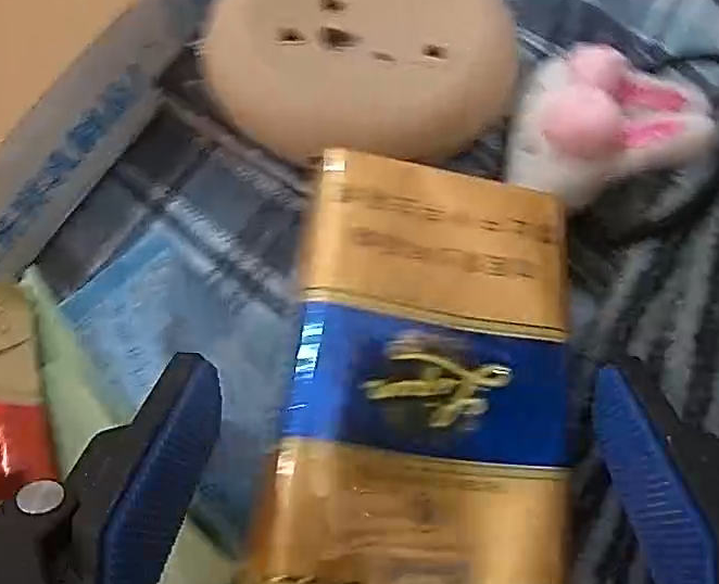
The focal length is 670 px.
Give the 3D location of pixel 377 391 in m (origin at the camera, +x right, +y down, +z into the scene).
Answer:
(0.003, 0.016, 0.105)

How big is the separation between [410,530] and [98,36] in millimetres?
143

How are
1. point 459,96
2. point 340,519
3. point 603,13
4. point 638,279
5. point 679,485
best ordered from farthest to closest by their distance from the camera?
point 603,13 → point 459,96 → point 638,279 → point 340,519 → point 679,485

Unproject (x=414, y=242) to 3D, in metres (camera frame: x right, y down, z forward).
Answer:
(0.009, -0.008, 0.114)

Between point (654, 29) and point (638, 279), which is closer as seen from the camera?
point (638, 279)

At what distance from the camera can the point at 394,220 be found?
115 millimetres

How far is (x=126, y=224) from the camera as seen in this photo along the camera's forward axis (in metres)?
0.189

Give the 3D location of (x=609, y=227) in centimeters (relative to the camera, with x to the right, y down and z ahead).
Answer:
(5.3, -1.3, 13.5)

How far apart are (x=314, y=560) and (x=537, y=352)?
50mm

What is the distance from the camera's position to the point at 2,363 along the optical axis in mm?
134

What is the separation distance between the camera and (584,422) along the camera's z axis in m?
0.120

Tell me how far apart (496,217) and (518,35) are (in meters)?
0.086

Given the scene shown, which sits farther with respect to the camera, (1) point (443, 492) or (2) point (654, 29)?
(2) point (654, 29)

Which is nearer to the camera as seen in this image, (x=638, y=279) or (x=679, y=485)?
(x=679, y=485)

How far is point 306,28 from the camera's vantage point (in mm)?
153

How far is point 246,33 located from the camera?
15.1 centimetres

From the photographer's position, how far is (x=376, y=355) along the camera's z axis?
0.348 feet

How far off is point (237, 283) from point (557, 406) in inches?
3.74

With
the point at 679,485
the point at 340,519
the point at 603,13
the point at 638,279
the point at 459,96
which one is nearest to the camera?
the point at 679,485

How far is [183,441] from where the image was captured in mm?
98

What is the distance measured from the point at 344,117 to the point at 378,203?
35 mm

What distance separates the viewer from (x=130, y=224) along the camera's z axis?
189mm
